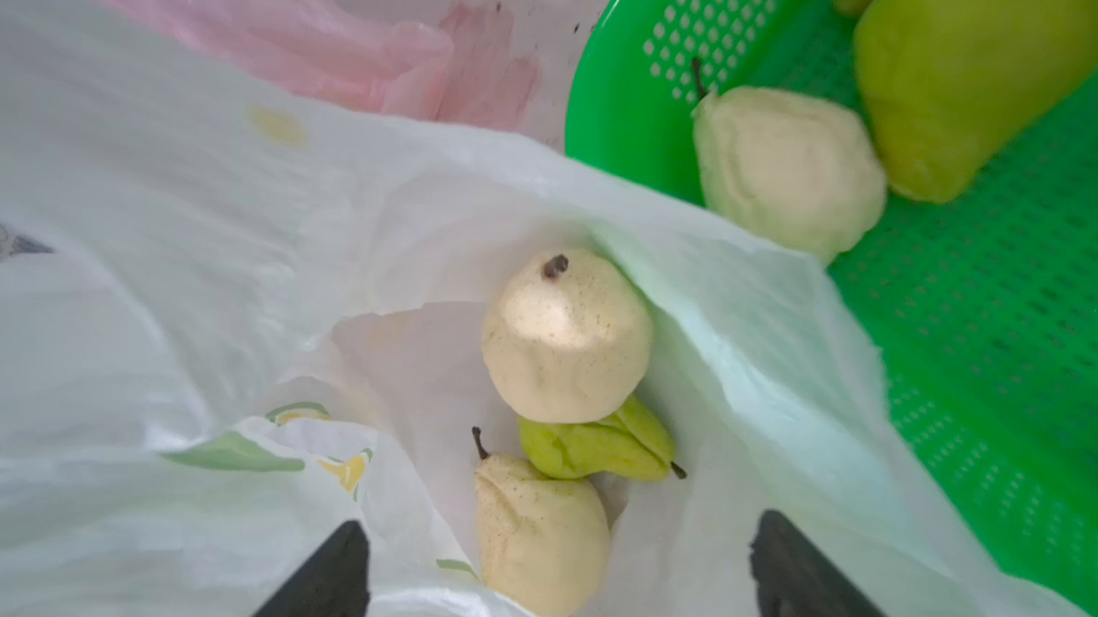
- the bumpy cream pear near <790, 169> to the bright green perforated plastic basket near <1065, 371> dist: 14.1 centimeters.
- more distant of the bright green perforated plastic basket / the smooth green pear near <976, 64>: The bright green perforated plastic basket.
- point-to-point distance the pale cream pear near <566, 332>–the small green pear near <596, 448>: 8.4 centimeters.
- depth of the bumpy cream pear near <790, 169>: 18.7 centimeters.
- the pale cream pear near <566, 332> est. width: 7.2 centimeters.
